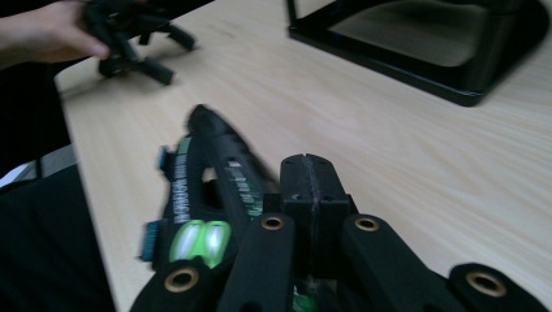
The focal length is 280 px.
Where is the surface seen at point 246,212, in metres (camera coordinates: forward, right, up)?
(0.104, -0.011, -0.021)

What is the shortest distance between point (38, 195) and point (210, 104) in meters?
0.245

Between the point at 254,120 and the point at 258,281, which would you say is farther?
the point at 254,120

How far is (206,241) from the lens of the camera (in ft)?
0.365

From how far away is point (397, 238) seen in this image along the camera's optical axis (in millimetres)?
64

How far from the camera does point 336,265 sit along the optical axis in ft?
0.256

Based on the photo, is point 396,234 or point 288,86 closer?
point 396,234

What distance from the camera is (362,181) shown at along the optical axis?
0.729ft

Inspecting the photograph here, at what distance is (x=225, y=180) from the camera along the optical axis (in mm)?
124

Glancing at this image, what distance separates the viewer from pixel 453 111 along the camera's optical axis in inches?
9.83

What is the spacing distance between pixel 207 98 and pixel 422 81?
238 mm

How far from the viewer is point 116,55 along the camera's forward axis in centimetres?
35.2

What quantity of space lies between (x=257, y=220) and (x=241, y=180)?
0.053 meters

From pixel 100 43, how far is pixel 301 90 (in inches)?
10.13

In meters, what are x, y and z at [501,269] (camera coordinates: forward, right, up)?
(0.163, 0.131, -0.066)

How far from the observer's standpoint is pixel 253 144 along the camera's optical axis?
0.275m

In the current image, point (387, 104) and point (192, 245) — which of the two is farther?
point (387, 104)

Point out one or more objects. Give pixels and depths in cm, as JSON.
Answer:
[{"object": "sandal", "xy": [205, 195], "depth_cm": 14.8}]
